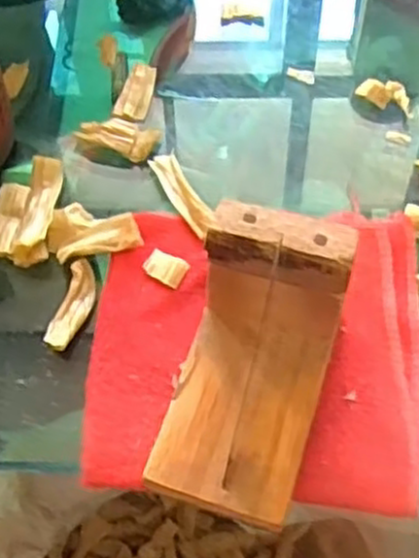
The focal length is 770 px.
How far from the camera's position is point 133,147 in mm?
451

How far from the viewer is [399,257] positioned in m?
0.402

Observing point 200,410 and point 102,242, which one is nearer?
point 200,410

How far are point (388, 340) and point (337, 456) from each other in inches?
2.49

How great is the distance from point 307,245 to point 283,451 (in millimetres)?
88

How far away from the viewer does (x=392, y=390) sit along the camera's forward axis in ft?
1.191

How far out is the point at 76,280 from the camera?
397 mm

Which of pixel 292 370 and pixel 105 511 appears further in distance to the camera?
pixel 105 511

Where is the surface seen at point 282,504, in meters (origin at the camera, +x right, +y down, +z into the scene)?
(0.029, 0.090, 0.321)

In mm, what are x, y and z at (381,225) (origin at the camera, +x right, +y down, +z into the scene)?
(89, -28, 409)

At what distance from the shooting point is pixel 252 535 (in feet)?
2.226

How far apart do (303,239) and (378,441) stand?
10.1 centimetres

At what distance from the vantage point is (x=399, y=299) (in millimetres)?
389

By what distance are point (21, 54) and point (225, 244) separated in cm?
79.6

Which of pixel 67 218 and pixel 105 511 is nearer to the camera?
pixel 67 218

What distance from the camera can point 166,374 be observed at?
37.0 centimetres

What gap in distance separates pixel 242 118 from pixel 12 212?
442mm

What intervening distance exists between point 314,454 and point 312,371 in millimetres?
36

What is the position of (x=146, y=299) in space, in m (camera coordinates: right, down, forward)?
(-0.032, 0.010, 0.392)

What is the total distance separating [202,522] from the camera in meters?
0.684

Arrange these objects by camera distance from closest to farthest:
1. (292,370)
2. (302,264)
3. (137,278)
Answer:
(302,264) < (292,370) < (137,278)

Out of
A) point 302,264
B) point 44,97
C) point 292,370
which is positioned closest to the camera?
point 302,264

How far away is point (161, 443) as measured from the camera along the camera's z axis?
336 mm
